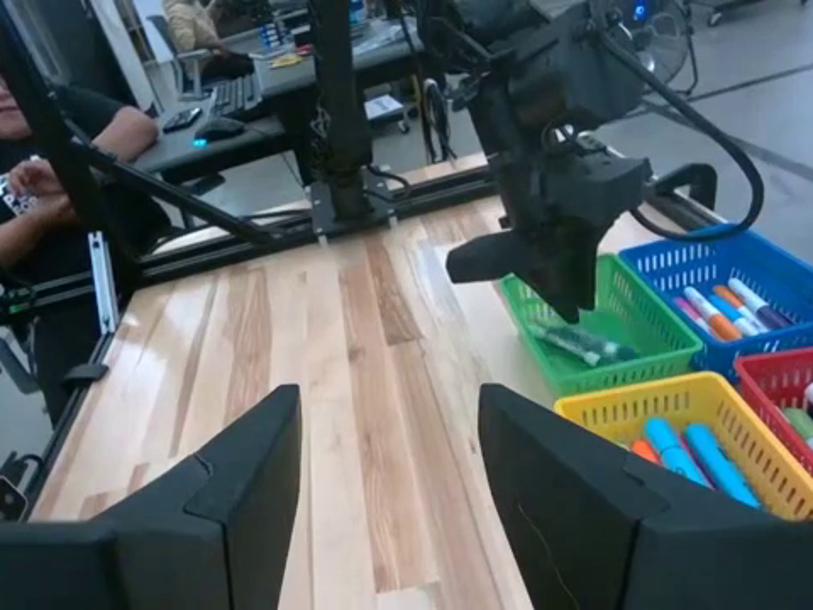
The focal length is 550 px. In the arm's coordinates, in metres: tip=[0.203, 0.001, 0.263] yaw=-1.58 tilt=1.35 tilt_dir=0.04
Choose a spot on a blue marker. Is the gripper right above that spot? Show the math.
Blue marker: at (717, 465)
Spot straight below the gripper: below the image
Gap right in the image ≈ 0.186 m
Gap up in the image ≈ 0.155 m
Image right, in the arm's axes = (cos(yaw), sin(yaw)) = (cos(-1.58), sin(-1.58)) = (-0.009, -1.000)
Image up, in the arm's axes = (-sin(yaw), cos(yaw)) = (1.000, -0.009)
Move = gap right × image right + gap up × image up = 0.186 × (-0.009, -1.000) + 0.155 × (1.000, -0.009) = (0.153, -0.187) m
Goal = tip + move = (0.203, 0.001) + (0.153, -0.187) = (0.356, -0.186) m
Length of the move = √(0.153² + (-0.187)²) = 0.242 m
Lined up (within 0.02 m)? 0.242 ≥ 0.02, so no
